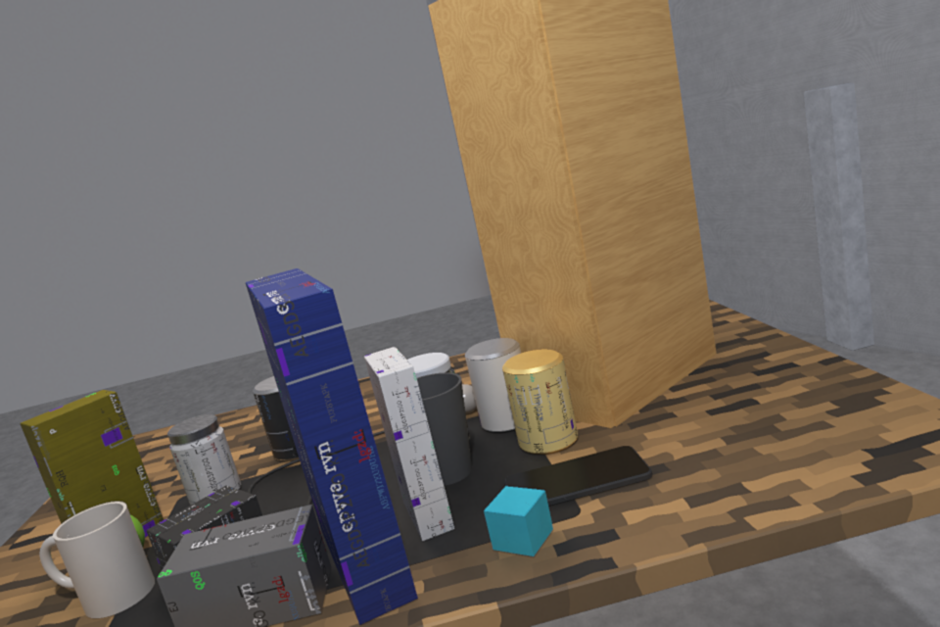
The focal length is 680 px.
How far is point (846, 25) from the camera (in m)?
2.571
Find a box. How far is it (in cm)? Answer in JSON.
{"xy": [91, 458], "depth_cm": 78.4}
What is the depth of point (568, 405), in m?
0.808
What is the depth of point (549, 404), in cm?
79.1
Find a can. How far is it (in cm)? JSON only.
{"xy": [540, 402], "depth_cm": 78.9}
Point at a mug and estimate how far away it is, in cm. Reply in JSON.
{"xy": [101, 559], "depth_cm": 67.1}
